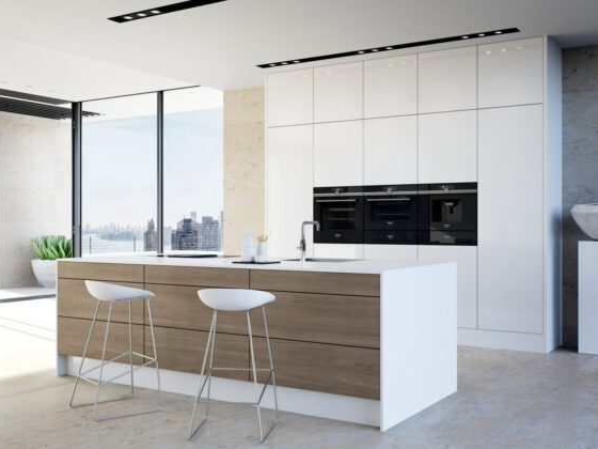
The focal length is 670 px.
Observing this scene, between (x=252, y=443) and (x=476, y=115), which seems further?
(x=476, y=115)

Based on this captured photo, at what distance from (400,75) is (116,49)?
8.89 ft

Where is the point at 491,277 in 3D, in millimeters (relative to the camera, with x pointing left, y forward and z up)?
(-1724, 6012, -473)

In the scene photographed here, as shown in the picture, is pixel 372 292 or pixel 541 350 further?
pixel 541 350

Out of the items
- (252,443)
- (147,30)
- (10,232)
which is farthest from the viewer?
(10,232)

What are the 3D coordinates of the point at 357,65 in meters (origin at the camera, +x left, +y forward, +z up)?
(-0.58, 6.71, 1.58)

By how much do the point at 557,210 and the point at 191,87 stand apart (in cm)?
468

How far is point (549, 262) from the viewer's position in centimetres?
583

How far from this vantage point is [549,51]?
586 cm

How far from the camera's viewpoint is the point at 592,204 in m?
5.76

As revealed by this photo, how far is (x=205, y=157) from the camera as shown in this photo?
8.44 m

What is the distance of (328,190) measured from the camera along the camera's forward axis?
6.94 metres

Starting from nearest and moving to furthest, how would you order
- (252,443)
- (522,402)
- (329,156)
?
1. (252,443)
2. (522,402)
3. (329,156)

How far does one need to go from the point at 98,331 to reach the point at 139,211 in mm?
4269

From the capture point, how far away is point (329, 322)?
3.80m

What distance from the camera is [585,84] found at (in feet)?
20.1

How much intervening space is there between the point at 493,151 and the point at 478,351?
1.77 m

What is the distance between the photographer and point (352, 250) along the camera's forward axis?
6.83 m

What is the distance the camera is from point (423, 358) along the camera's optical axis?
3982 millimetres

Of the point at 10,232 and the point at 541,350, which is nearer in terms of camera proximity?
the point at 541,350

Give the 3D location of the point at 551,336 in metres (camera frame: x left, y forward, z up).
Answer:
(-2.23, 5.93, -0.99)

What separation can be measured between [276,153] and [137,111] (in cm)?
297

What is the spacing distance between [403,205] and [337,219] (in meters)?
0.75
